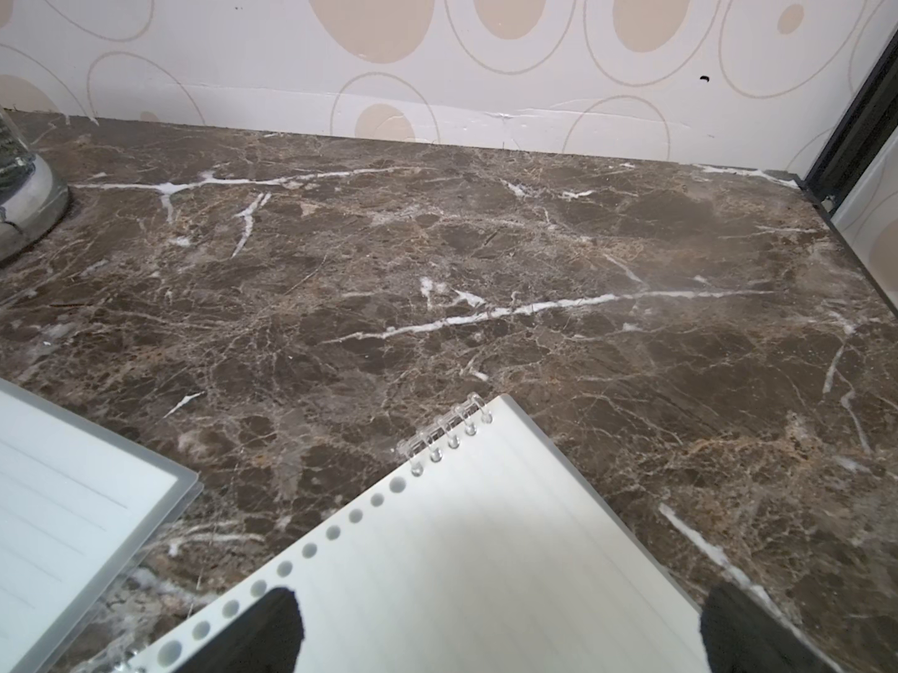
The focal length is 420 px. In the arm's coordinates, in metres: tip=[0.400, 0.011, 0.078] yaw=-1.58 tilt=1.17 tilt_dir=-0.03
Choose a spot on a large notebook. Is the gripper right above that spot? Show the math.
Large notebook: pixel (497, 620)
Where the gripper would land: (494, 654)
Offset right in the picture ≈ 0.001 m
Offset up in the picture ≈ 0.010 m
Picture right, in the arm's axes = (cos(yaw), sin(yaw)) = (cos(-1.58), sin(-1.58)) = (-0.009, -1.000)
Picture up, in the arm's axes = (-sin(yaw), cos(yaw)) = (1.000, -0.009)
Move = offset right * picture right + offset up * picture up = 0.001 * (-0.009, -1.000) + 0.010 * (1.000, -0.009) = (0.010, -0.001) m
Target = tip + move = (0.400, 0.011) + (0.010, -0.001) = (0.410, 0.010) m
Length of the move = sqrt(0.010^2 + (-0.001)^2) = 0.010 m
Lined up (within 0.02 m)? 0.010 < 0.02, so yes
